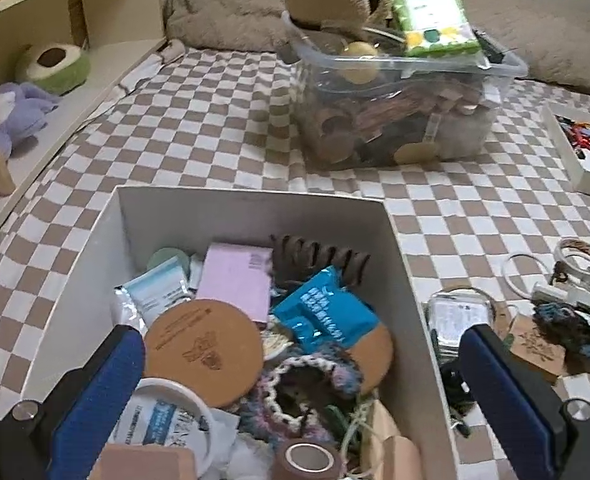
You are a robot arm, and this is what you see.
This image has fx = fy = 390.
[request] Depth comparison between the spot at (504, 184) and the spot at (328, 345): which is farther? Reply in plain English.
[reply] The spot at (504, 184) is farther.
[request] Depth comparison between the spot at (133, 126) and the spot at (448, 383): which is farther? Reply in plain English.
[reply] The spot at (133, 126) is farther.
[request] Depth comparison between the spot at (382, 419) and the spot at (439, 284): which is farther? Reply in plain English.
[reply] The spot at (439, 284) is farther.
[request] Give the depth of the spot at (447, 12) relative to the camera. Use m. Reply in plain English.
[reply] The depth is 0.449 metres.
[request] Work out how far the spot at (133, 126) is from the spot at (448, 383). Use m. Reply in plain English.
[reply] Approximately 0.627 metres.
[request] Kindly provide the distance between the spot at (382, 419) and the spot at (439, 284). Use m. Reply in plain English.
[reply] Around 0.226 metres, point to point.
